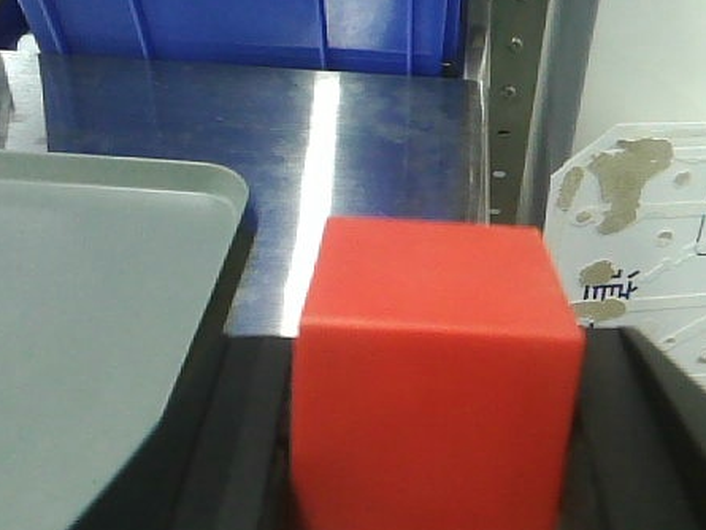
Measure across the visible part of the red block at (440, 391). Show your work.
Actual span ≈ 3.3 cm
Edge pixels: (293, 384), (576, 399)
Span in pixels = √((576 - 293)² + (399 - 384)²) = 283 px
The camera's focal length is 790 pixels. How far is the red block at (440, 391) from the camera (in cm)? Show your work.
Distance from the camera = focal length · actual span / span in pixels = 790 · 3.3 / 283 = 9.2 cm
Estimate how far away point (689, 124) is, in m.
0.832
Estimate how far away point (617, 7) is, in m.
0.777
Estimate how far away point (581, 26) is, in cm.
81.3
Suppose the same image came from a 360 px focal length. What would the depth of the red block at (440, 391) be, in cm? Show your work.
Distance from the camera = focal length · actual span / span in pixels = 360 · 3.3 / 283 = 4.2 cm
